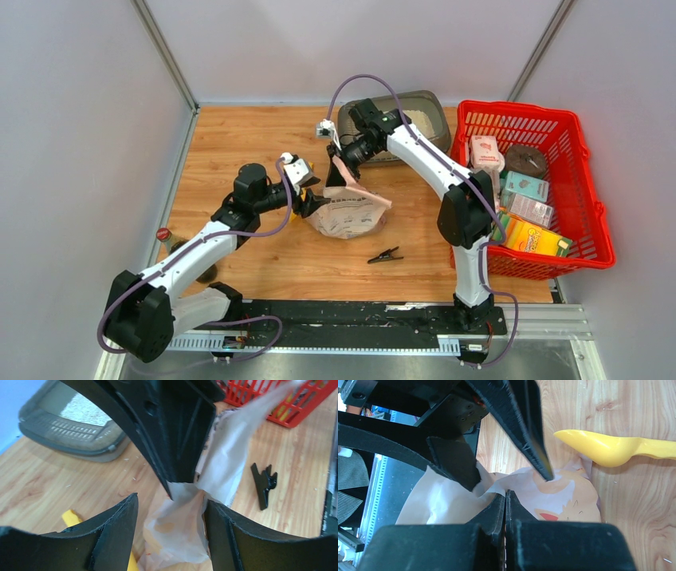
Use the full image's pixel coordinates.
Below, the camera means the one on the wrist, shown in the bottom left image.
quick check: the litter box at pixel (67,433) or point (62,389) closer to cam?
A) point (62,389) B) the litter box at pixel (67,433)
B) the litter box at pixel (67,433)

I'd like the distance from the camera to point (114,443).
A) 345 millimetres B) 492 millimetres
A) 345 millimetres

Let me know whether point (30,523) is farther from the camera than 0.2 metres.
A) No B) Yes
B) Yes

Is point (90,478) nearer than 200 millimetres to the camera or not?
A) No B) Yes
A) No

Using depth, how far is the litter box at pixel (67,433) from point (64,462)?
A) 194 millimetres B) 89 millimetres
B) 89 millimetres

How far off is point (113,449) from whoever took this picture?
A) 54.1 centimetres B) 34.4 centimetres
B) 34.4 centimetres

